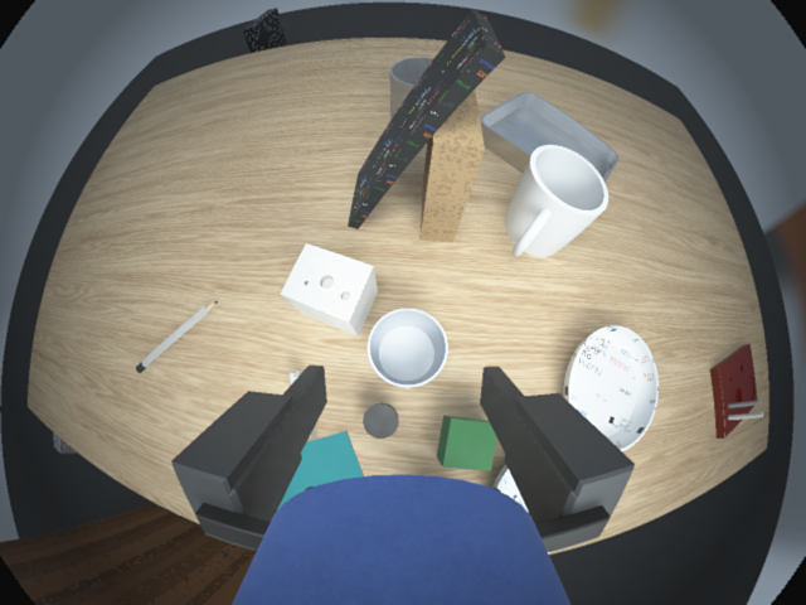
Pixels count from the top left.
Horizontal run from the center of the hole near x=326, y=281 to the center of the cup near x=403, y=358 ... 7.9 cm
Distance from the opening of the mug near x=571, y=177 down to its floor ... 8.8 cm
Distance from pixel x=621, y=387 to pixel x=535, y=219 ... 20.9 cm
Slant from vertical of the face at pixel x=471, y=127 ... 90°
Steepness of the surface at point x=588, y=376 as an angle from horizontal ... 0°
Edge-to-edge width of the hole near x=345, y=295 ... 0.8 cm
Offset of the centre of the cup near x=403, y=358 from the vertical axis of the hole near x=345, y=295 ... 6.0 cm
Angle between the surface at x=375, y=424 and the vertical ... 90°
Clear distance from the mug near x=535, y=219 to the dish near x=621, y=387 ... 9.4 cm
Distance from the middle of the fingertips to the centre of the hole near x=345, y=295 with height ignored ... 8.0 cm
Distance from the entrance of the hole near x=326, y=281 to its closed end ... 0.8 cm
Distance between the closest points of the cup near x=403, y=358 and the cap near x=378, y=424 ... 1.9 cm
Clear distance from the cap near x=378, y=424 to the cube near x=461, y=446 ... 3.9 cm
